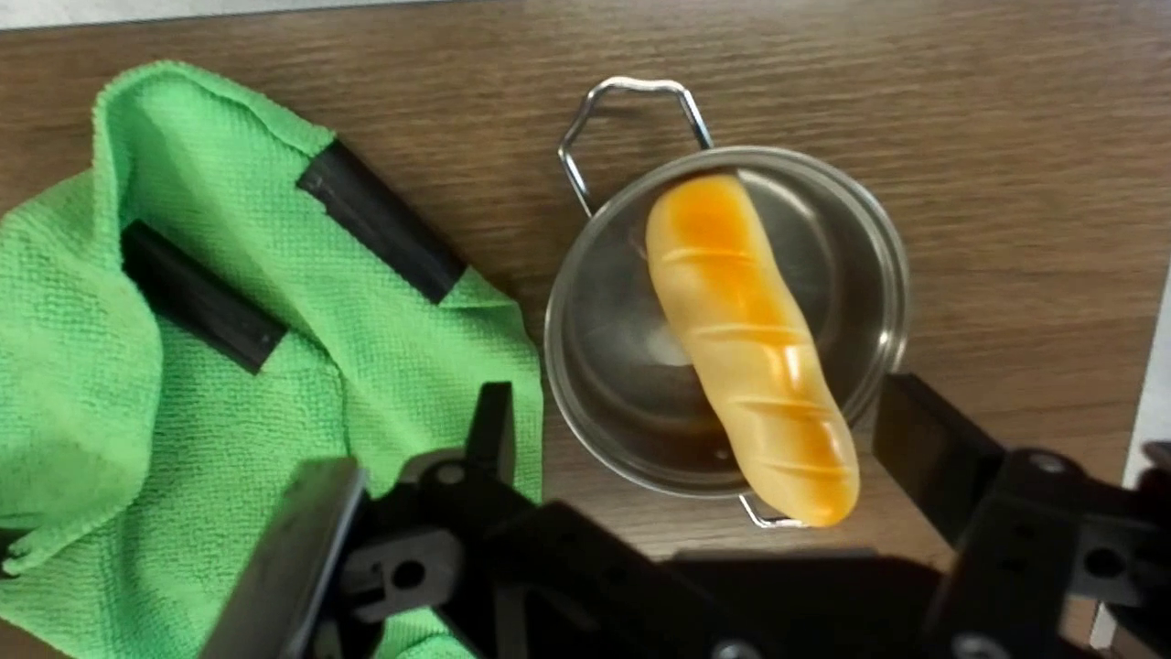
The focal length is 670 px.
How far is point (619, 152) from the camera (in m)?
0.193
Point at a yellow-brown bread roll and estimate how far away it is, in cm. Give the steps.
Pixel: (755, 357)
Edges: (699, 380), (809, 331)
Size in the image = sqrt((809 - 699)**2 + (380 - 331)**2) = 120 px
Physical size ~ 3.1 cm
Depth = focal length * physical size / size in the image = 670 * 3.1 / 120 = 17.3 cm
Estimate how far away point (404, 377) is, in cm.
20.2
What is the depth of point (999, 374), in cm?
22.2
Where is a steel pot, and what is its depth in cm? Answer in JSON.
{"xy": [632, 365], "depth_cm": 21.0}
